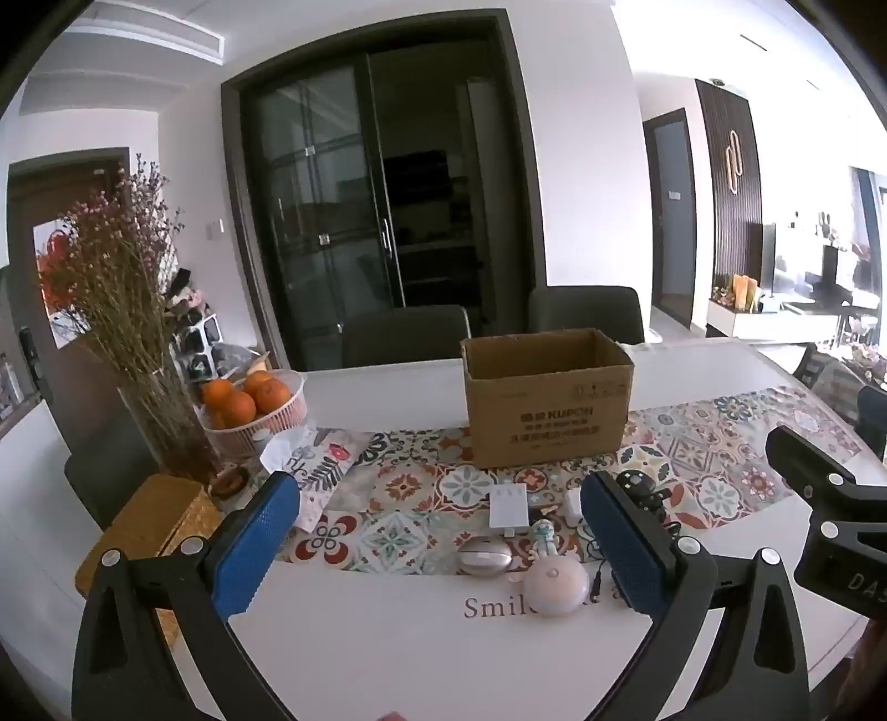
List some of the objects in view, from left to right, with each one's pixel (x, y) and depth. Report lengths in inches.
- orange fruit: [215, 392]; 24.3 in
- pink fruit basket: [237, 443]; 22.0 in
- orange fruit: [239, 409]; 21.8 in
- orange fruit: [255, 379]; 24.3 in
- orange fruit: [273, 393]; 23.3 in
- white plastic bag: [318, 460]; 18.5 in
- black chair: [420, 333]; 35.8 in
- silver computer mouse: [488, 556]; 13.0 in
- white square box: [509, 509]; 15.8 in
- small astronaut figurine: [543, 534]; 13.7 in
- pink round object: [556, 585]; 11.0 in
- brown cardboard box: [560, 395]; 16.5 in
- white square box: [571, 508]; 14.5 in
- black chair: [615, 311]; 36.9 in

